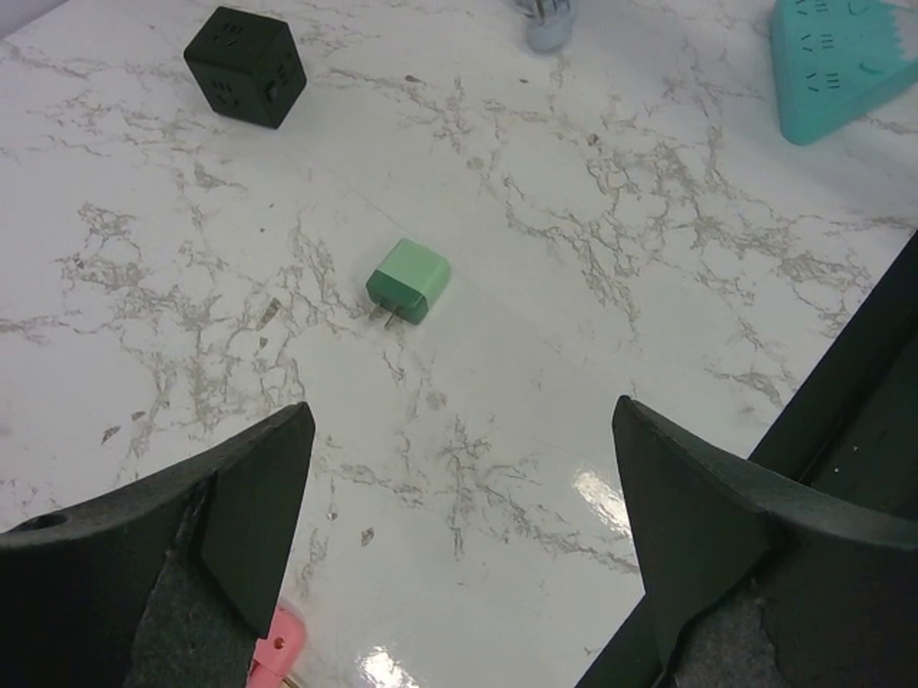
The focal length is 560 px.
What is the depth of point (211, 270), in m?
0.408
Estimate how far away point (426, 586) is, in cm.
32.2
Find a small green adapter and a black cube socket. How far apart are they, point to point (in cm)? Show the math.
Small green adapter: at (409, 280), depth ~ 36.9 cm
Black cube socket: at (244, 60), depth ~ 40.7 cm
Offset across the image ~ 20.8 cm
Depth offset = 40.7 - 36.9 = 3.8 cm
Straight-line distance = sqrt(offset across the image**2 + depth offset**2) = sqrt(20.8**2 + 3.8**2) = 21.1 cm
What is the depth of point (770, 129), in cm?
44.6
